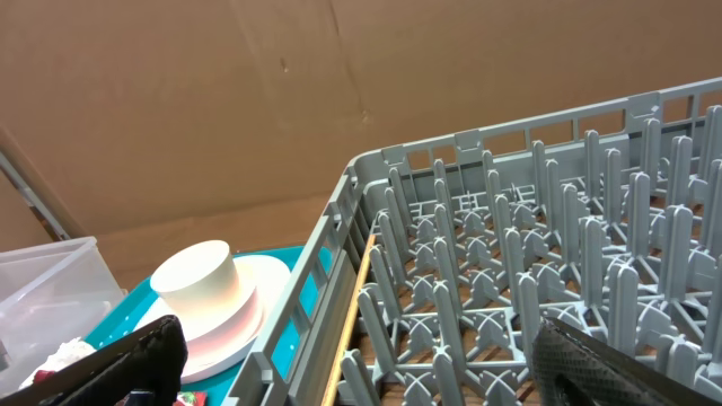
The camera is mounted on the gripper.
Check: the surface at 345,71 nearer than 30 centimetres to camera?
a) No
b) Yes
a)
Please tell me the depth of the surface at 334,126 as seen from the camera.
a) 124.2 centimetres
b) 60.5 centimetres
b)
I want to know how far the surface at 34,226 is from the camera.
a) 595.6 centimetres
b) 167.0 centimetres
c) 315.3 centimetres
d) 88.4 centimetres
d)
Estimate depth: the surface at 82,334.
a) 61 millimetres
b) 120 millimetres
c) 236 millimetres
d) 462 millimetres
d)
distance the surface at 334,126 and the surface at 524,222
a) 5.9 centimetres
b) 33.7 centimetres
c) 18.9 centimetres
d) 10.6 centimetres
b)
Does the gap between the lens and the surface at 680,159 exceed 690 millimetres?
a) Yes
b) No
b)
